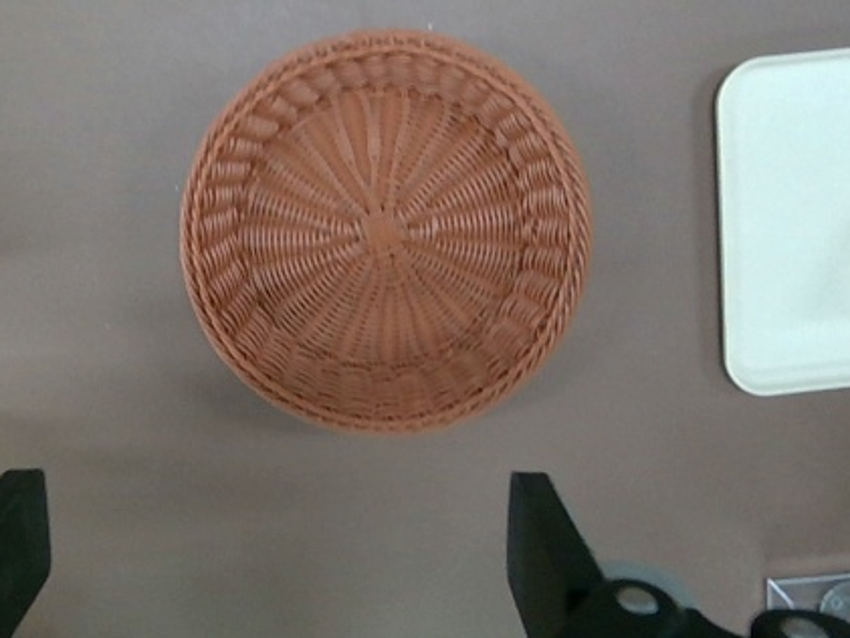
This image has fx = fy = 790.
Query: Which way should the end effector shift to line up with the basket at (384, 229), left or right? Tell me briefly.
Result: Right, no doubt.
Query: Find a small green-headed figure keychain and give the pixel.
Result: The camera can't see the small green-headed figure keychain from here.
